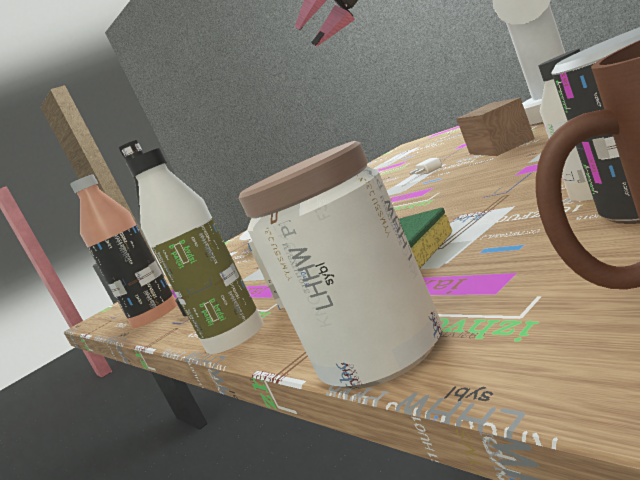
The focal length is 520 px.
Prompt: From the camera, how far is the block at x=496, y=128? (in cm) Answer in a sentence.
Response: The block at x=496, y=128 lies at roughly 71.6 centimetres from the camera.

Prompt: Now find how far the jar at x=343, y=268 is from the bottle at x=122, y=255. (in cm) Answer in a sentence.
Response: Taking depth into account, the bottle at x=122, y=255 and the jar at x=343, y=268 are 46.5 centimetres apart.

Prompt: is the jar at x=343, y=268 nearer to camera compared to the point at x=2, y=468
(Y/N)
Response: Y

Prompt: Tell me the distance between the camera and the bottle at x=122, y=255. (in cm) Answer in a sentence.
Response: The bottle at x=122, y=255 has a depth from the camera of 64.7 centimetres.

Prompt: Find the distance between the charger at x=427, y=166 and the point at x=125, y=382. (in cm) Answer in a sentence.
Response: The distance of the charger at x=427, y=166 from the point at x=125, y=382 is about 263.7 centimetres.

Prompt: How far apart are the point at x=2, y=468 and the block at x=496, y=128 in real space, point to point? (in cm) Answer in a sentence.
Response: The distance of the point at x=2, y=468 from the block at x=496, y=128 is about 279.1 centimetres.

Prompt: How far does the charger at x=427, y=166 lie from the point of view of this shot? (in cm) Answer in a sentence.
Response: The range from the camera to the charger at x=427, y=166 is 81.3 centimetres.

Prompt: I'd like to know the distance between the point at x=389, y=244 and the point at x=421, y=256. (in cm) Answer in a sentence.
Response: The Euclidean distance from the point at x=389, y=244 to the point at x=421, y=256 measures 16.3 centimetres.

